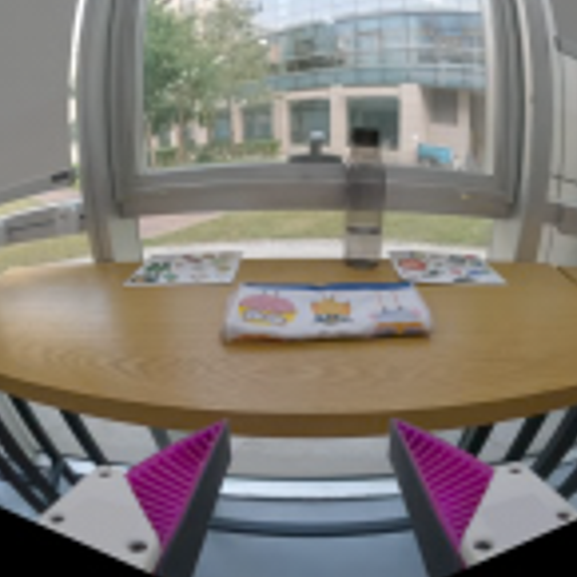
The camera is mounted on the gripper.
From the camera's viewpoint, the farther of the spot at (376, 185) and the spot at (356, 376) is the spot at (376, 185).
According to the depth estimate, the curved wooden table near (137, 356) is 40.0 centimetres from the camera.
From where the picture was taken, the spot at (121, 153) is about 66.5 centimetres away.
